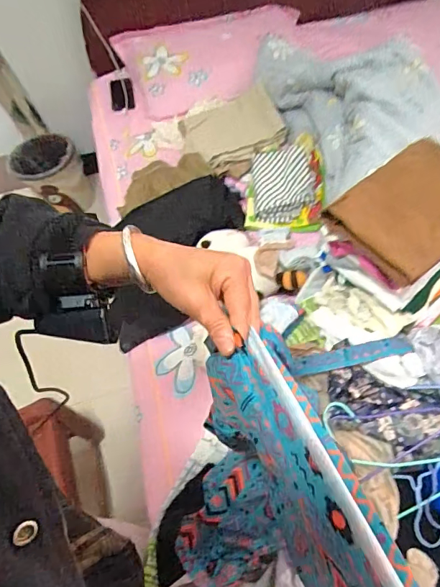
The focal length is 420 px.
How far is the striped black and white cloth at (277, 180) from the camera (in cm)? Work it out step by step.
Edges: (283, 147), (282, 226)
Physical span ≈ 21.9 cm
Span in pixels = sqrt((283 - 282)^2 + (226 - 147)^2) = 79 px
Distance from the camera = focal length * physical span / span in pixels = 420 * 21.9 / 79 = 116.4 cm
